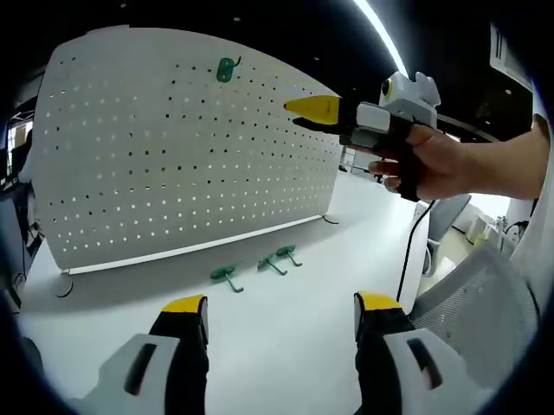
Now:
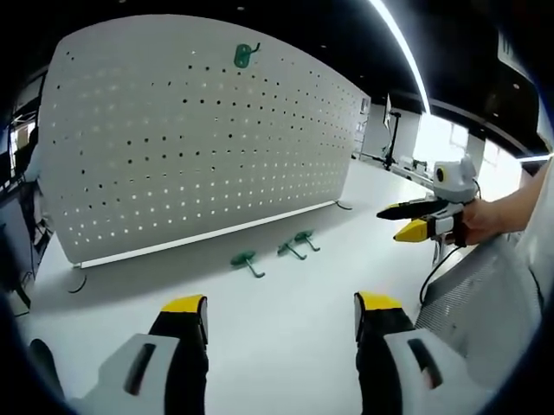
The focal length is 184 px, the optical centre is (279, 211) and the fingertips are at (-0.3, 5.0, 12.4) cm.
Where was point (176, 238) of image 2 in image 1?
[159, 250]
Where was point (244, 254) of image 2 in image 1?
[224, 268]
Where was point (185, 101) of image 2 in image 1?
[168, 116]
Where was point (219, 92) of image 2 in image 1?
[203, 106]
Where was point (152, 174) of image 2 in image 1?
[138, 186]
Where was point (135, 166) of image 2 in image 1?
[121, 178]
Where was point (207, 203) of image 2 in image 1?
[189, 217]
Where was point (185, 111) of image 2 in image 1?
[170, 125]
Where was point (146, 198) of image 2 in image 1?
[130, 210]
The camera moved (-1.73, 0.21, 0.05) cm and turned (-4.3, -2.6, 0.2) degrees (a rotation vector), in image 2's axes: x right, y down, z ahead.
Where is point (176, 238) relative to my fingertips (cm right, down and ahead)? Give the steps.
In image 1: (159, 250)
Lens distortion: too large to triangulate
Estimated depth: about 27.4 cm
Right of the camera: about -17.5 cm
Down from the camera: about 4.6 cm
Offset = (right, down, depth) - fingertips = (-17.5, 4.6, 27.4) - (-0.3, 5.0, 12.4) = (-17.2, -0.4, 15.0) cm
Between the fingers? no
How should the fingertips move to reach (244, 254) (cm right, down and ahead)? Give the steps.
In image 1: (224, 268)
Lens distortion: too large to triangulate
Estimated depth: about 27.3 cm
Right of the camera: about -5.4 cm
Down from the camera: about 6.6 cm
Offset = (right, down, depth) - fingertips = (-5.4, 6.6, 27.3) - (-0.3, 5.0, 12.4) = (-5.1, 1.6, 14.9) cm
Between the fingers? no
